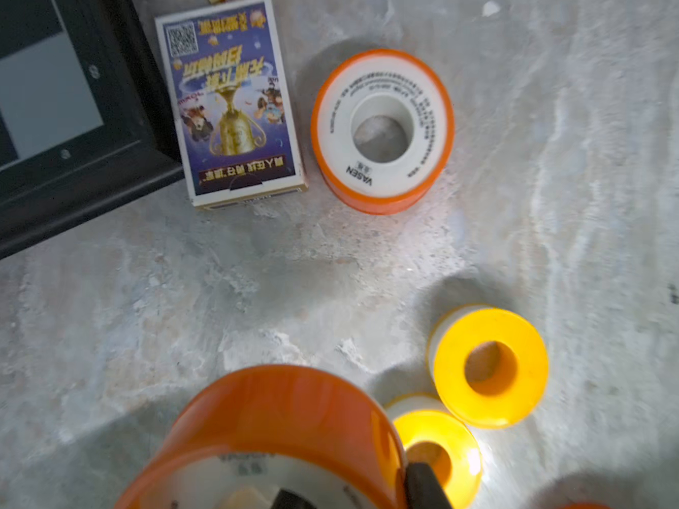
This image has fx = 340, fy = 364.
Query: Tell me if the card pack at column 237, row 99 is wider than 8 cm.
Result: no
